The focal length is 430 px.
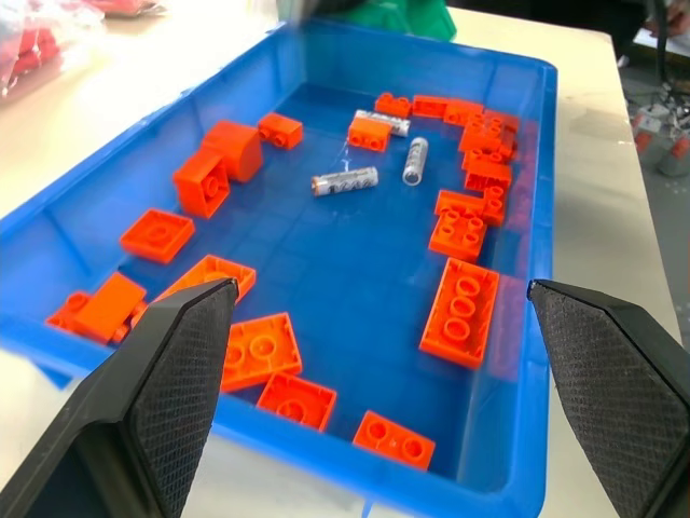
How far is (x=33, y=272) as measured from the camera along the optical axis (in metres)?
0.189

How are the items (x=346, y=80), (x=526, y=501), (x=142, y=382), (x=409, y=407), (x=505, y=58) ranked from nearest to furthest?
(x=142, y=382), (x=526, y=501), (x=409, y=407), (x=505, y=58), (x=346, y=80)

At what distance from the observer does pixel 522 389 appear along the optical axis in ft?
0.467

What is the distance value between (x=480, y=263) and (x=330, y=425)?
132 millimetres

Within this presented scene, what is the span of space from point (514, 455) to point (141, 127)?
0.233 meters

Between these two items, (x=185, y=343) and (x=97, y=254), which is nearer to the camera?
(x=185, y=343)

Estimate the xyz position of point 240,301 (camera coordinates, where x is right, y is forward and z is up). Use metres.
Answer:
(-0.056, 0.225, -0.021)

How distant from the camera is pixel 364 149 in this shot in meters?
0.329

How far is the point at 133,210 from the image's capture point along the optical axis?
23.6 centimetres

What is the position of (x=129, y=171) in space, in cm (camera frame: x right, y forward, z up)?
(-11.7, 22.8, 5.0)

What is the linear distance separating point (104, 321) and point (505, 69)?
0.339 meters

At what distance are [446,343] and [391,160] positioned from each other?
0.165m

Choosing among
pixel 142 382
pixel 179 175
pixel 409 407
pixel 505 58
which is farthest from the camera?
pixel 505 58

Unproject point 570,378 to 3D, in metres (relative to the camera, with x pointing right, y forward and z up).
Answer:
(0.045, 0.084, -0.023)

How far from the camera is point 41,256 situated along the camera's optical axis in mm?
191

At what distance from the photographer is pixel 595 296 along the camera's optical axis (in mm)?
82

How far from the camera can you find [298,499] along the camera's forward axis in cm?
16.6

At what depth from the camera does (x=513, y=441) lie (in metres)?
0.131

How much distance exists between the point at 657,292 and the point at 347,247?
0.626 ft

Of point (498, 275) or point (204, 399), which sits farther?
point (498, 275)

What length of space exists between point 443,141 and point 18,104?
0.361 metres

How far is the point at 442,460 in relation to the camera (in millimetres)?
178

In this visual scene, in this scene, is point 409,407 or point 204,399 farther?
point 409,407
